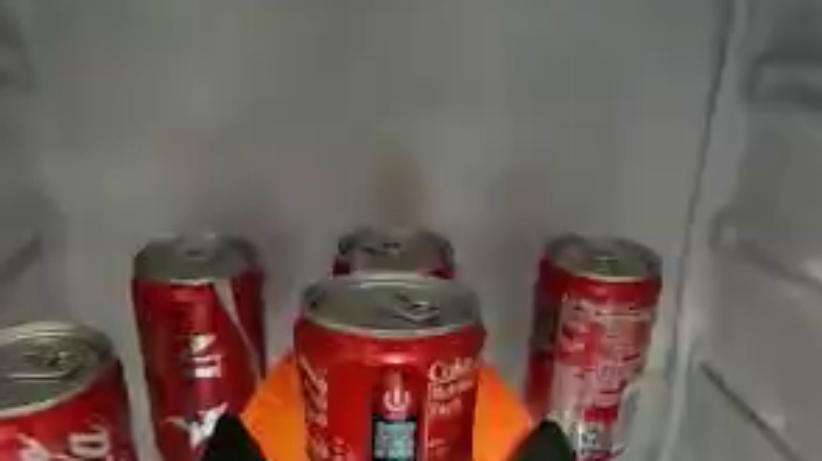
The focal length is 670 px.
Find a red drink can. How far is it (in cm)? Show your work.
Pixel: (599, 286)
Endpoints: (532, 335), (644, 359)
Size in pixels = sqrt((644 - 532)^2 + (359 - 335)^2) = 115 px
Real size: about 5.2 cm
Depth = focal length * real size / size in pixels = 670 * 5.2 / 115 = 30.3 cm
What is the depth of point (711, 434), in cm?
40.4
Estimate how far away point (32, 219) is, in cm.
33.5
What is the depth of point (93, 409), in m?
0.208
